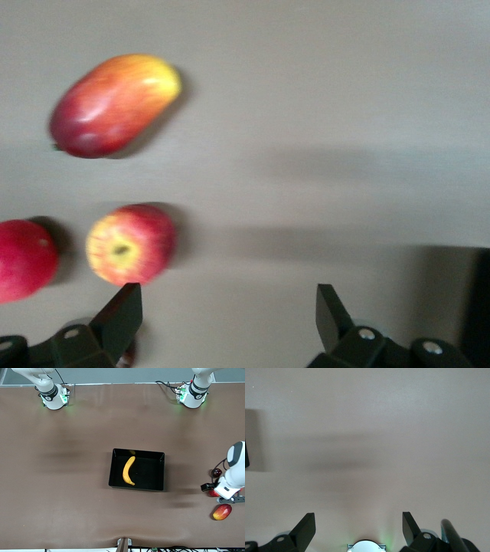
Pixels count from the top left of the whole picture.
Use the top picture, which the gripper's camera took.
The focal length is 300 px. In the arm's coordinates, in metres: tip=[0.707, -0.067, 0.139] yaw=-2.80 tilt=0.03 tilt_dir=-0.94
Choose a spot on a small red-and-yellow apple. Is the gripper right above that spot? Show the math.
Small red-and-yellow apple: at (130, 243)
Spot straight below the gripper: (238, 239)
Offset right in the picture ~ -0.085 m
Offset up in the picture ~ 0.013 m
Picture right, in the arm's axes = (cos(yaw), sin(yaw)) = (cos(-2.80), sin(-2.80)) = (-0.942, -0.335)
Picture up, in the arm's axes = (-sin(yaw), cos(yaw)) = (0.335, -0.942)
Move = offset right * picture right + offset up * picture up = -0.085 * (-0.942, -0.335) + 0.013 * (0.335, -0.942) = (0.084, 0.016) m
Goal = tip + move = (0.707, -0.067) + (0.084, 0.016) = (0.791, -0.051) m
Distance to move = sqrt(0.084**2 + 0.016**2) = 0.086 m
Lined up (within 0.02 m)? 0.086 >= 0.02, so no
